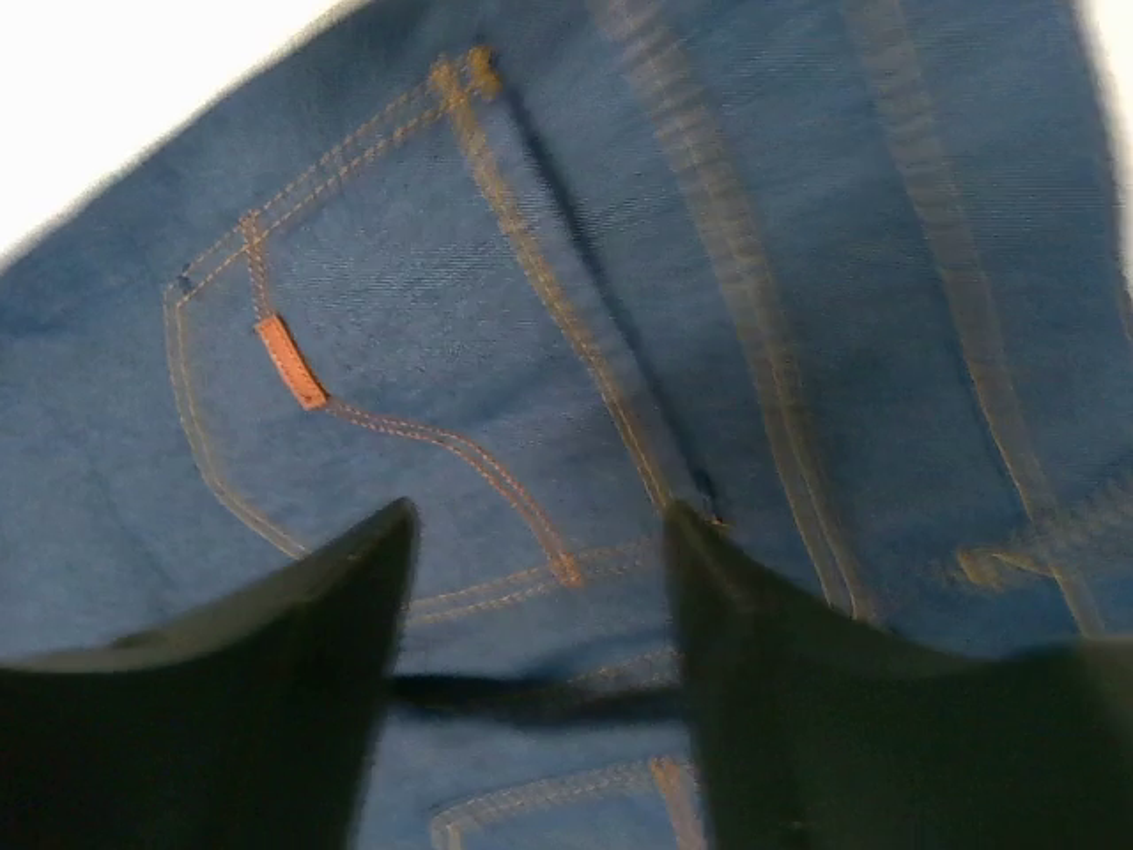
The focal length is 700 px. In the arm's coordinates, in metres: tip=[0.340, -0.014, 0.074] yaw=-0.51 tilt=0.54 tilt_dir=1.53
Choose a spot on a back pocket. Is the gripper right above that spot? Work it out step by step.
Back pocket: pixel (337, 408)
Where the gripper would land: (597, 415)
Error right in the image ≈ -0.085 m
Error up in the image ≈ -0.006 m
Image right, in the arm's axes = (cos(yaw), sin(yaw)) = (cos(-0.51), sin(-0.51)) = (0.873, -0.488)
Image up, in the arm's axes = (-sin(yaw), cos(yaw)) = (0.488, 0.873)
Move = error right · image right + error up · image up = -0.085 · (0.873, -0.488) + (-0.006) · (0.488, 0.873) = (-0.077, 0.036) m
Goal = tip + move = (0.340, -0.014) + (-0.077, 0.036) = (0.263, 0.022) m
Distance to move = √((-0.077)² + 0.036²) = 0.085 m
Lined up (within 0.02 m)? 0.085 ≥ 0.02, so no
